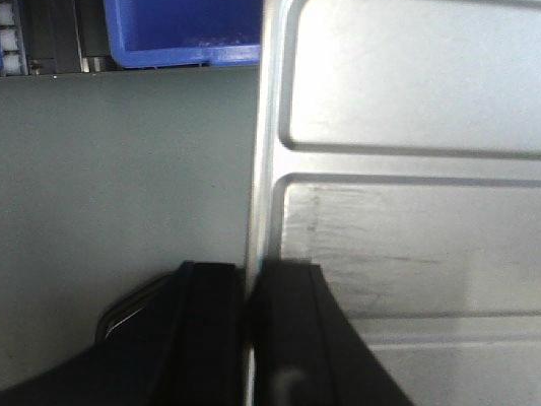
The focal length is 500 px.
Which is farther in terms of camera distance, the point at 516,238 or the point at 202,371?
the point at 516,238

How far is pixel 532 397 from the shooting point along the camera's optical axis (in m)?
0.167

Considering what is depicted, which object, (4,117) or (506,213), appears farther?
(4,117)

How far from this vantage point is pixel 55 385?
6.6 centimetres

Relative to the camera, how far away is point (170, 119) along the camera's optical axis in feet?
3.077

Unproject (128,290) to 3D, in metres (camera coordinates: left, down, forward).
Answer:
(0.284, 0.176, 0.992)

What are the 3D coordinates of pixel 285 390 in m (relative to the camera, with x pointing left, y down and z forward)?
(-0.002, 0.029, 0.078)

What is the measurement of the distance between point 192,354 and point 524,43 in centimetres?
11.3

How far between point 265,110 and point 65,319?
990 mm

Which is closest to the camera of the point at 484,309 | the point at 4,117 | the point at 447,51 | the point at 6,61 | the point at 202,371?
the point at 202,371

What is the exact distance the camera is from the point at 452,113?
133mm

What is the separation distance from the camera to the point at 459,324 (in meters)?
0.152

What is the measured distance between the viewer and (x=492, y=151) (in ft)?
0.453

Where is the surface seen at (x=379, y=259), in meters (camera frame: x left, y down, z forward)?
(-0.030, 0.015, 0.140)

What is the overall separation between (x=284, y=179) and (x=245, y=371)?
48mm

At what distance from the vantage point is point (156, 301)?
9.8cm

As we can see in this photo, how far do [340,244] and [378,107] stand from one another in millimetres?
37

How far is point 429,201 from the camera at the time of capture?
0.454 feet

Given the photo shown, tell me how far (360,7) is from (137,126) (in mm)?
860

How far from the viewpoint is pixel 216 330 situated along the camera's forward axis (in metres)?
0.091

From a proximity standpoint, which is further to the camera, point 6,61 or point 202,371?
point 6,61

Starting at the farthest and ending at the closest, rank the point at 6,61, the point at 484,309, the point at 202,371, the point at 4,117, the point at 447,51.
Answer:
the point at 4,117 → the point at 6,61 → the point at 484,309 → the point at 447,51 → the point at 202,371
